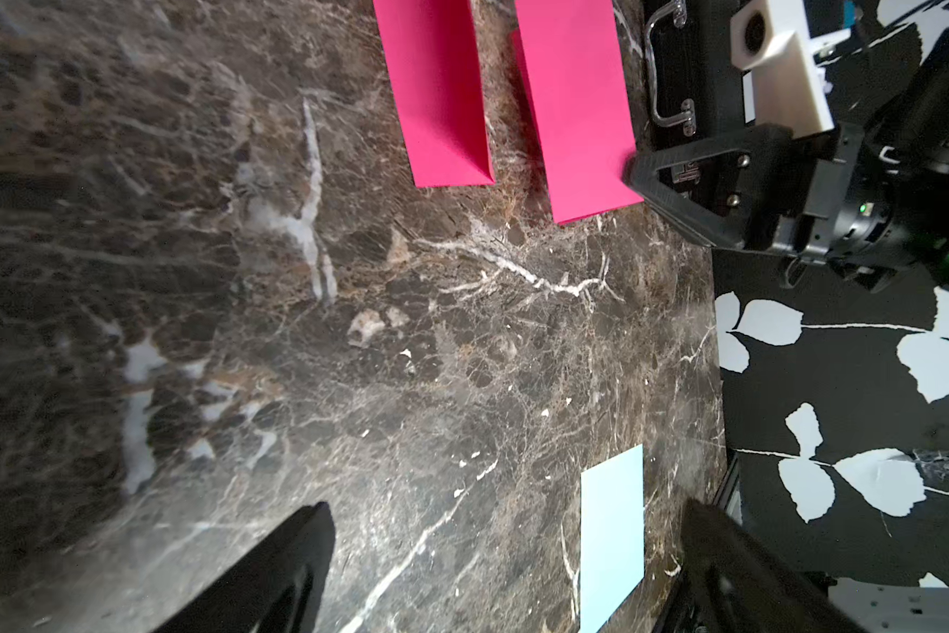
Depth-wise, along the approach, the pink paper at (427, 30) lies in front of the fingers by 154 millimetres.
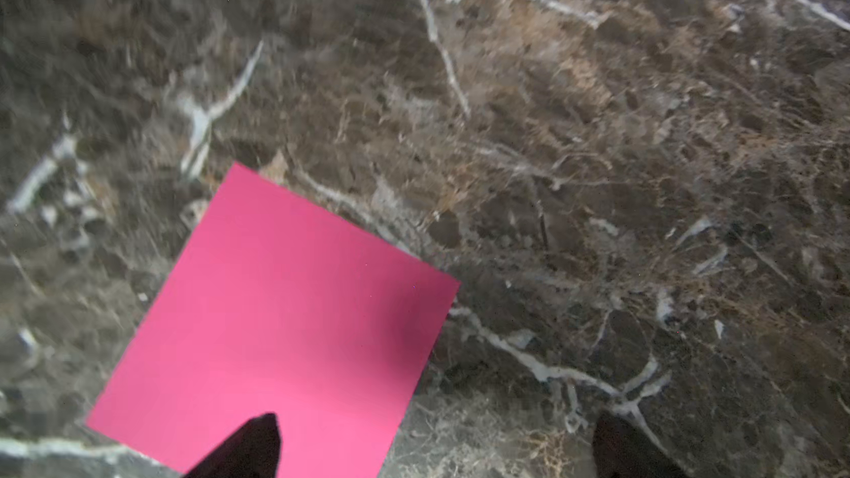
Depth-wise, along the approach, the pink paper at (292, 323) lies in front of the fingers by 59 millimetres.
